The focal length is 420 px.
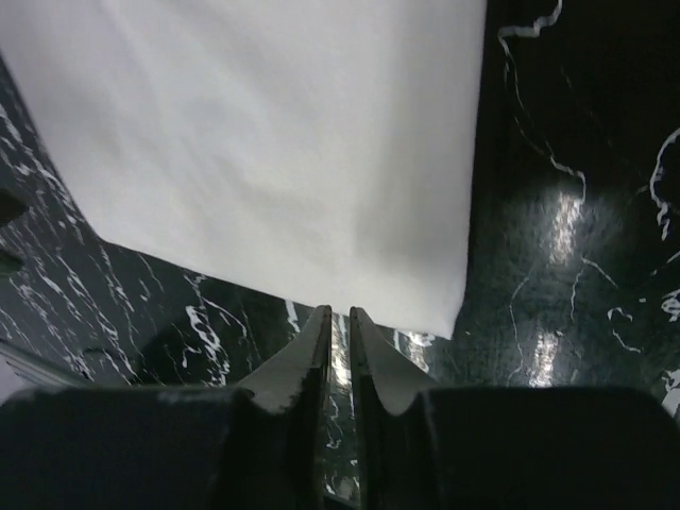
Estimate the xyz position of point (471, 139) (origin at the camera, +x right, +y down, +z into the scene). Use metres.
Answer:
(0.045, -0.043, 0.148)

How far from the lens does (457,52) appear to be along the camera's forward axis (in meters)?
0.136

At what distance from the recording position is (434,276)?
18.6 centimetres

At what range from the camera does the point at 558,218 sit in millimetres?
151

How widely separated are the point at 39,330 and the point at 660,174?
65.1cm

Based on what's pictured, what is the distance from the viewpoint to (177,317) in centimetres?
33.2

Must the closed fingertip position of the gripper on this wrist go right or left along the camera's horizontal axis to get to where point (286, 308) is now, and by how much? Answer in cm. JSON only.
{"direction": "left", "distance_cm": 3.4}

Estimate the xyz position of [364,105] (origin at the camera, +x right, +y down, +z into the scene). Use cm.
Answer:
(0.8, -5.9, 15.9)

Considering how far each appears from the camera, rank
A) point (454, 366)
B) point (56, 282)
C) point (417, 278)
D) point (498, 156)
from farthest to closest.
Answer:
point (56, 282), point (454, 366), point (417, 278), point (498, 156)

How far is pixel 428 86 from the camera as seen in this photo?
0.477 ft

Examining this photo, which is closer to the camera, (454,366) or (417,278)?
(417,278)

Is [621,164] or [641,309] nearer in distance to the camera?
[621,164]

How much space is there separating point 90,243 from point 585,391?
0.375 m

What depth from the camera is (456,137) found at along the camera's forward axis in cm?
14.9

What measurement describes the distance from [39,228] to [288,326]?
262 millimetres

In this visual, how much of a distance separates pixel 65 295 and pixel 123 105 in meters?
0.287

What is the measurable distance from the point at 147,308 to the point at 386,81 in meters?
0.289

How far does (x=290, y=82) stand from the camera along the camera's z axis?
170 millimetres

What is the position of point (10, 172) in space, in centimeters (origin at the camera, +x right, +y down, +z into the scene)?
(-26.9, -7.0, 33.1)

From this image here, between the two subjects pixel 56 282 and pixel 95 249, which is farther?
pixel 56 282

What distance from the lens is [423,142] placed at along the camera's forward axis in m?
0.156

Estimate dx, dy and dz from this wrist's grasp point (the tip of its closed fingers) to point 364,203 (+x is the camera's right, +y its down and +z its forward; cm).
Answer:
(1.1, -4.4, 3.2)

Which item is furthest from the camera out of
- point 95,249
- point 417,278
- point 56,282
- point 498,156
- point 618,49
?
point 56,282

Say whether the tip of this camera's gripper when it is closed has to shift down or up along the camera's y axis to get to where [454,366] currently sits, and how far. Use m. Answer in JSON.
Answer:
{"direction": "down", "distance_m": 0.036}

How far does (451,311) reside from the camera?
7.61 inches

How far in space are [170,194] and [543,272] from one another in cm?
20.0

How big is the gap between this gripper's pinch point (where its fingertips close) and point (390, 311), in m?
0.064
